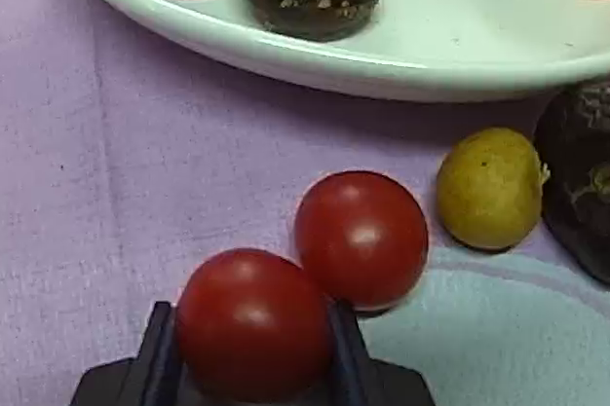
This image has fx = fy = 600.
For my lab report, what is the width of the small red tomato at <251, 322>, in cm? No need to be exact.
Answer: I'd say 3 centimetres.
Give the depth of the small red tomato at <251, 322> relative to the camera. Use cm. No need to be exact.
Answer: Roughly 10 centimetres.
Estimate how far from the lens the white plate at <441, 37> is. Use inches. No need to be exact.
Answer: That's 7 inches.
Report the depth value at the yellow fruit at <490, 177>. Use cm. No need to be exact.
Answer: The camera is 12 centimetres from the yellow fruit at <490, 177>.
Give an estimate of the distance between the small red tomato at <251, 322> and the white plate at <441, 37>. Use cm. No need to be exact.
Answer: approx 11 centimetres
